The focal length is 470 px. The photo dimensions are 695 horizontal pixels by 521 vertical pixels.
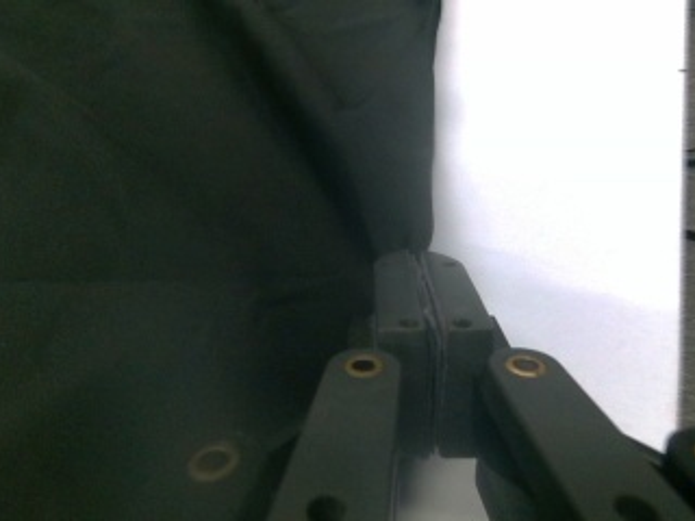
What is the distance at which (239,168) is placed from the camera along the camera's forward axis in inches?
6.05

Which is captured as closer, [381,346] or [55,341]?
[381,346]

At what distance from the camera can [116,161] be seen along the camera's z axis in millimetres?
158

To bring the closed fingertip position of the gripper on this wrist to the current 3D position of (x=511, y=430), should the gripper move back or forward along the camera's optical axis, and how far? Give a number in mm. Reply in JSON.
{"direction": "back", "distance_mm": 50}

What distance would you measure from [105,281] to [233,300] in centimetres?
4.0

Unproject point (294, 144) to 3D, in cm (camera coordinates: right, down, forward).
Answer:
(-1.7, -3.8, 15.4)

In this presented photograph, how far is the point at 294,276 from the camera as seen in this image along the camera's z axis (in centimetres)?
13.9

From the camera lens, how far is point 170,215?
0.150 m

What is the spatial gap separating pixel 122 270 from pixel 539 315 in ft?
0.399

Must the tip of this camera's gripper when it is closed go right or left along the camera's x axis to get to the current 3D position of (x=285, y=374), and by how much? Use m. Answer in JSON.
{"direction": "left", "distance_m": 0.031}

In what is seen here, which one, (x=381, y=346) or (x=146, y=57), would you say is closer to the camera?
(x=381, y=346)

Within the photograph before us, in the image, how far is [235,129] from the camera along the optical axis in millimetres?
159

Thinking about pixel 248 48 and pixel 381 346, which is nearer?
pixel 381 346

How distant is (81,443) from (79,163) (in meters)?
0.090

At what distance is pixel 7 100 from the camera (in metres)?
0.169

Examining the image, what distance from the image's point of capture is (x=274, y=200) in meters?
0.148

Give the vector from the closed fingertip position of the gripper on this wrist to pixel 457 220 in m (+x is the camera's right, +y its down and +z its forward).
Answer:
(0.017, -0.018, 0.026)

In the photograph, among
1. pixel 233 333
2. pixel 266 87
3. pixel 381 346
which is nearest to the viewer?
pixel 381 346

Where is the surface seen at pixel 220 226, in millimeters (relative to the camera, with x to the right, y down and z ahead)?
(-39, -10, 148)

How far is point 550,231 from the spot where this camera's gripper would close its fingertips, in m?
0.052

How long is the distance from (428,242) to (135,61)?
12.3 cm

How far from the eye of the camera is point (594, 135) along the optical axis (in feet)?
0.478

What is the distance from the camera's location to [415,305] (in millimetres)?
85

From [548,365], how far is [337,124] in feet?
0.343

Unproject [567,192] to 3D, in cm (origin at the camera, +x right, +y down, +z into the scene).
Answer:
(6.7, -2.1, 13.9)

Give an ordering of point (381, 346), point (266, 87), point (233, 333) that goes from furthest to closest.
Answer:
point (266, 87)
point (233, 333)
point (381, 346)

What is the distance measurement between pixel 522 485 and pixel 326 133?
11.6 centimetres
